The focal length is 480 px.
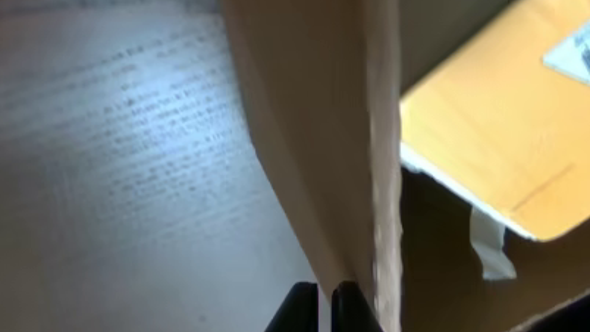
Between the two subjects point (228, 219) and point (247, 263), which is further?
point (247, 263)

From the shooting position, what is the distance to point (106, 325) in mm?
216

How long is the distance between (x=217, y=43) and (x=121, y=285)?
0.370 feet

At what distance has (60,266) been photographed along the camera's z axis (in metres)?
0.19

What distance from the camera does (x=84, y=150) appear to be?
15.9 cm

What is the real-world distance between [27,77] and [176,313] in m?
0.13

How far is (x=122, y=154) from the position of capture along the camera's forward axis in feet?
0.54

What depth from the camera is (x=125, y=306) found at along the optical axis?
0.21 metres

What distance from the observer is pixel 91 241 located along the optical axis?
184 millimetres

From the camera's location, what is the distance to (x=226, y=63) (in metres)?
0.16

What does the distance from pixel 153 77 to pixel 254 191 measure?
67mm

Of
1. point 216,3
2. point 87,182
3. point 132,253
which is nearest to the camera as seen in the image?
point 216,3

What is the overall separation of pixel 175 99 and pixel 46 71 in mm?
38

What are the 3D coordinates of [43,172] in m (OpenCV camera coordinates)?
(-0.081, 0.002, 0.159)

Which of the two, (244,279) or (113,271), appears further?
(244,279)

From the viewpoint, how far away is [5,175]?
155mm

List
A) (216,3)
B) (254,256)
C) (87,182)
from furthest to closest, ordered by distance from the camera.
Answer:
(254,256) → (87,182) → (216,3)

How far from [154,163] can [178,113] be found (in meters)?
0.02

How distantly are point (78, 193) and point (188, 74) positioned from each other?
0.189ft

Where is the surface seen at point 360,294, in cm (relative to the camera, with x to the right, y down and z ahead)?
(1.2, 2.3, 8.8)

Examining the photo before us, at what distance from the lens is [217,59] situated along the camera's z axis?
0.511 feet

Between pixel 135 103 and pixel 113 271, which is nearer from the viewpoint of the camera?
pixel 135 103

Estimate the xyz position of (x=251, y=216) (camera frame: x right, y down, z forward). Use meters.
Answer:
(-0.018, 0.021, 0.207)
